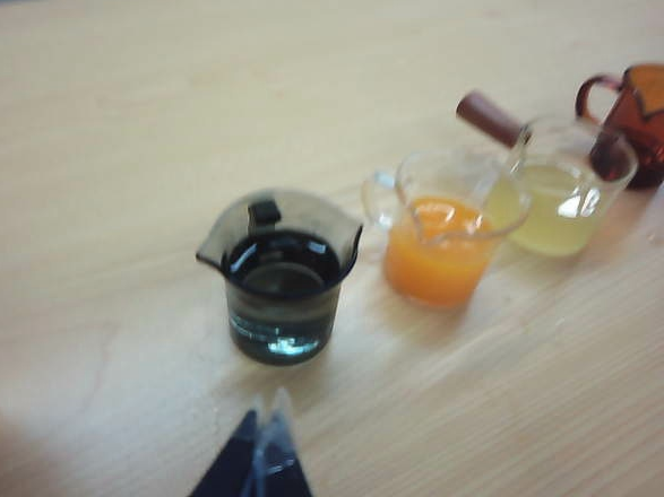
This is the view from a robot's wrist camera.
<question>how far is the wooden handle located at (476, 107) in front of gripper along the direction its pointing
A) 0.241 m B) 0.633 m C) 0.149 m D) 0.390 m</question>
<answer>A) 0.241 m</answer>
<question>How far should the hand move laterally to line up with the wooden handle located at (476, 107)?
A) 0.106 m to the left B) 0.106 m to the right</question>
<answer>B) 0.106 m to the right</answer>
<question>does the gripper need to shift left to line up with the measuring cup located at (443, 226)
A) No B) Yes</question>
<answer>A) No</answer>
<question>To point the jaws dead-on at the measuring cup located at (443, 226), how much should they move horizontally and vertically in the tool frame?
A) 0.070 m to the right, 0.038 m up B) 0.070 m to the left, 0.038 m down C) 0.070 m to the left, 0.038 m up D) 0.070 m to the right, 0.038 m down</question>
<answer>D) 0.070 m to the right, 0.038 m down</answer>
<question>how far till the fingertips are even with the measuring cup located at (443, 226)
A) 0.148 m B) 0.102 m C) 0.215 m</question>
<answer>A) 0.148 m</answer>
